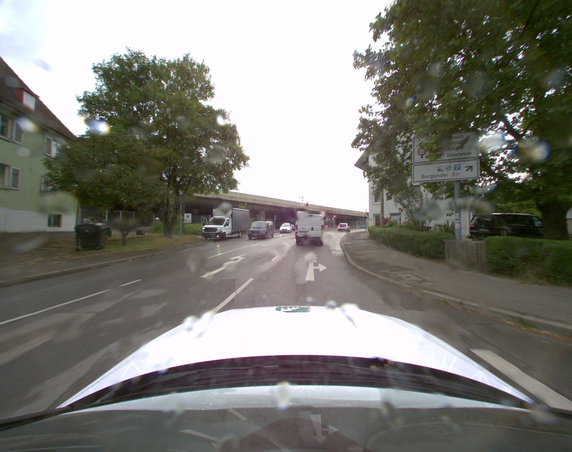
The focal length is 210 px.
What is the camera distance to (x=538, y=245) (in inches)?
208

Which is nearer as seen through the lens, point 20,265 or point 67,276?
point 67,276

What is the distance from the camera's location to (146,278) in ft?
20.5

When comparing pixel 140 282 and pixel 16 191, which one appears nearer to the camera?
pixel 140 282

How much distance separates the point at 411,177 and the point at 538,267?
14.3 feet

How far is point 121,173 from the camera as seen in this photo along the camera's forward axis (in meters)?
10.8

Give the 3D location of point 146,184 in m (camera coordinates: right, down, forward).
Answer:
(-7.49, -2.08, 11.19)

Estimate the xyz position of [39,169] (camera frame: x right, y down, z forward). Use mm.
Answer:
(-17255, -3731, 14716)

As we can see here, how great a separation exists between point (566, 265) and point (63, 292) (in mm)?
11632

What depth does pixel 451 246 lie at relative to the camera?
7.40m

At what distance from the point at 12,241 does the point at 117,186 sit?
632cm

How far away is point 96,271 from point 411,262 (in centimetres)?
1136

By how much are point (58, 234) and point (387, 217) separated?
2583 centimetres

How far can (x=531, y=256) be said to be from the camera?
17.9ft

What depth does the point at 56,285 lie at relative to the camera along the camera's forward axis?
5.79 metres

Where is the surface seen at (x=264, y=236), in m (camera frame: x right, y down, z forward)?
(-2.68, 1.22, 21.99)

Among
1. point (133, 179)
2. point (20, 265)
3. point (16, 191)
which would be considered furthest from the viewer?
point (16, 191)

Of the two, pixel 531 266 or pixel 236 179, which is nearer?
pixel 531 266

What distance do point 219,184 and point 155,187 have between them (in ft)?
35.4

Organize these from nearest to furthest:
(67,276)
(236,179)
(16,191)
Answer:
(67,276)
(16,191)
(236,179)

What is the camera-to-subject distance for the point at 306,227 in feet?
49.6

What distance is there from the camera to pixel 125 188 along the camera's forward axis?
1048 cm

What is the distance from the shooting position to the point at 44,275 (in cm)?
669
